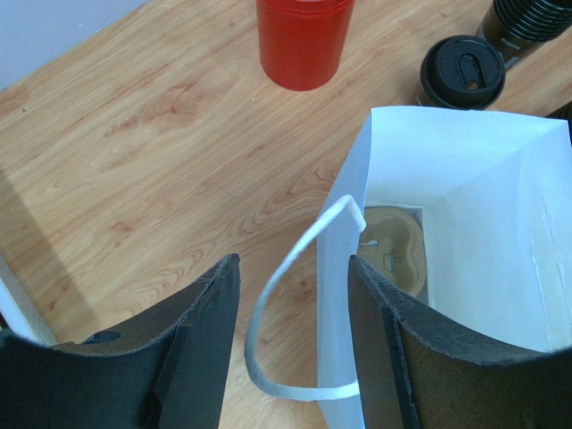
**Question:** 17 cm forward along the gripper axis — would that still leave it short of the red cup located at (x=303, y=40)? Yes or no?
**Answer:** yes

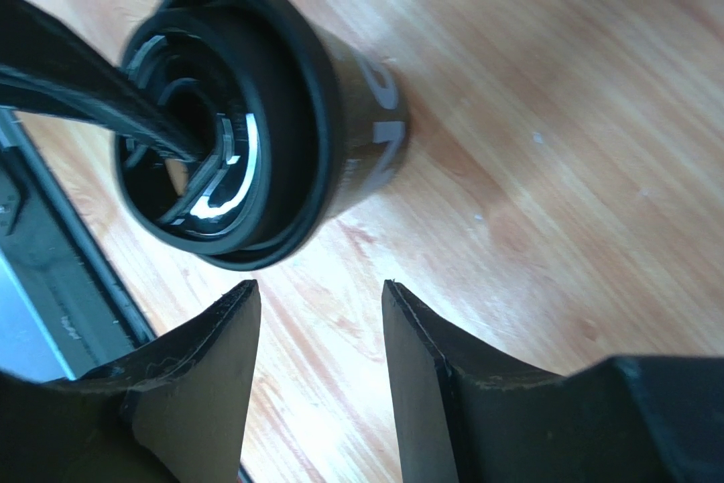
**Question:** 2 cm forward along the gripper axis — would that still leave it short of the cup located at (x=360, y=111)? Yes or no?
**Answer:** yes

